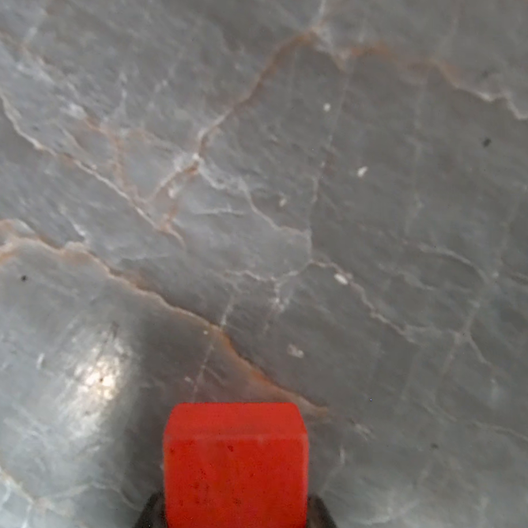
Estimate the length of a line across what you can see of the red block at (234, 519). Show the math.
Physical span ≈ 2.8 cm
Edge pixels: (166, 519), (305, 519)
Span in pixels = 305 - 166 = 139 px
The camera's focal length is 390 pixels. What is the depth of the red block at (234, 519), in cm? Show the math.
Distance from the camera = focal length · physical span / span in pixels = 390 · 2.8 / 139 = 7.9 cm
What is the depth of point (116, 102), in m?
0.079
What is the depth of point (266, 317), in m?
0.088
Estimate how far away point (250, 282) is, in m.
0.086
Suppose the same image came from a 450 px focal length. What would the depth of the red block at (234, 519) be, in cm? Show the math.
Distance from the camera = focal length · physical span / span in pixels = 450 · 2.8 / 139 = 9.1 cm
